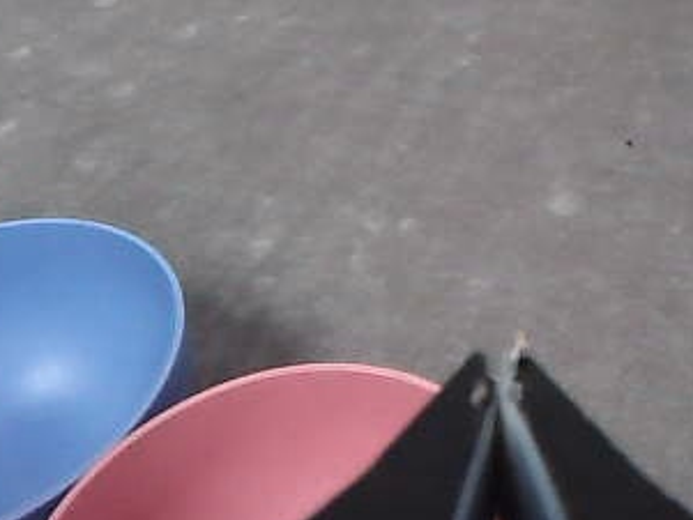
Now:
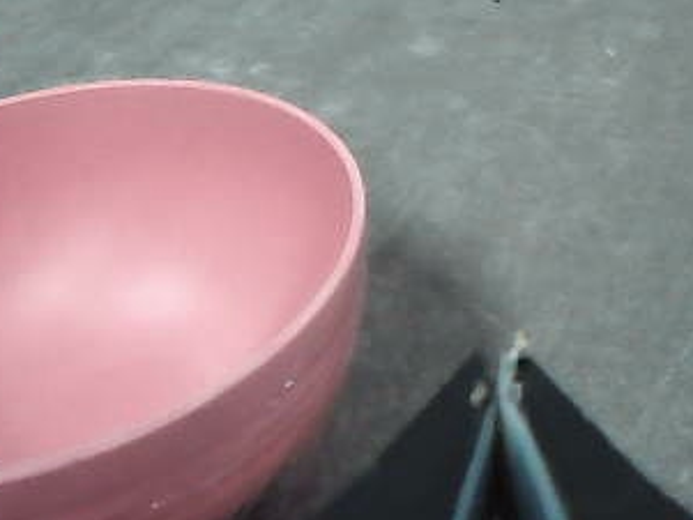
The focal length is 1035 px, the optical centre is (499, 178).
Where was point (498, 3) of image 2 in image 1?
[631, 147]
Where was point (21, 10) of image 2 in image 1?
[181, 131]
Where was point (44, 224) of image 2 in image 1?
[256, 478]
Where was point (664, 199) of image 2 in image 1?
out of view
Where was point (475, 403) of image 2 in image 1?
on the gripper
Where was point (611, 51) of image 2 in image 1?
out of view
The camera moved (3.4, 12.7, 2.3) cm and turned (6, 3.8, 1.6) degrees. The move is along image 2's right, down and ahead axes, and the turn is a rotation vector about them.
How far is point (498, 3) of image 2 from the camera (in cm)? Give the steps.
In image 1: (631, 147)
Lens distortion: small
With the camera's turn undone = (631, 147) rotated by (-6, -3.8, -1.6) degrees = (562, 253)
Parallax in y = 253 - 3 = 250 px
Pixels from centre = 253 - 178 = 75 px
Depth = (focal length * move down - pixels from centre * move ahead) / parallax = (1035 * 12.7 - 75 * 2.3) / 250 = (13144.5 - 172.5) / 250 = 12972 / 250 = 51.9 cm
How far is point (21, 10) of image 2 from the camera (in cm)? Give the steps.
In image 1: (181, 131)
Lens distortion: small
With the camera's turn undone = (181, 131) rotated by (-6, -3.8, -1.6) degrees = (104, 250)
Parallax in y = 250 - 10 = 240 px
Pixels from centre = 250 - 178 = 72 px
Depth = (focal length * move down - pixels from centre * move ahead) / parallax = (1035 * 12.7 - 72 * 2.3) / 240 = (13144.5 - 165.6) / 240 = 12978.9 / 240 = 54.1 cm
